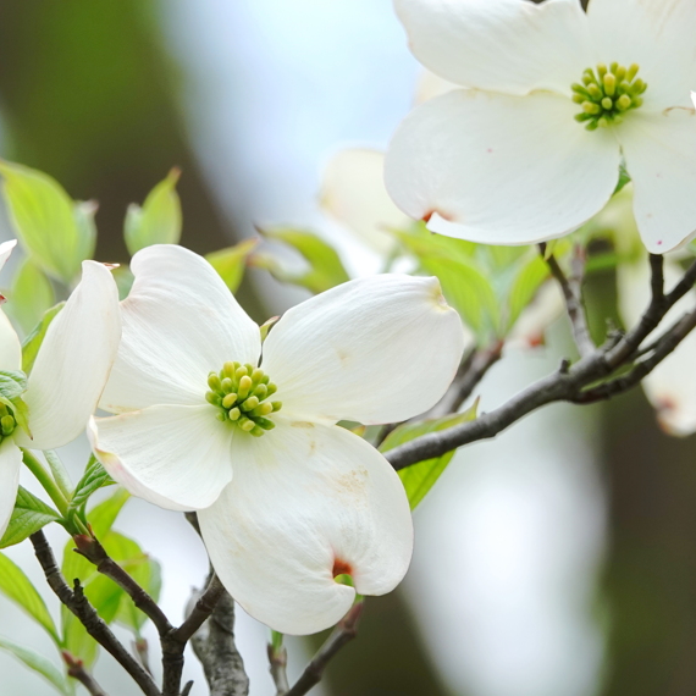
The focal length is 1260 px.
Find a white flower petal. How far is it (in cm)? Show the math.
Location: (500, 167)
Opposite edges: (387, 160), (617, 174)
Apparent size = sqrt((617 - 387)^2 + (174 - 160)^2) = 230 px
Physical size ≈ 4.7 cm
Depth = focal length * physical size / apparent size = 1260 * 4.7 / 230 = 25.7 cm
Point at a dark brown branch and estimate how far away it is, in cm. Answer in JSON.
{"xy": [585, 366], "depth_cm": 28.4}
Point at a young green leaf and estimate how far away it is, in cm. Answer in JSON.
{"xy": [12, 651], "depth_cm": 29.4}
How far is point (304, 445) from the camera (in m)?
0.220
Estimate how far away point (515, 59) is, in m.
0.259
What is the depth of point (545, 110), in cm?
26.1
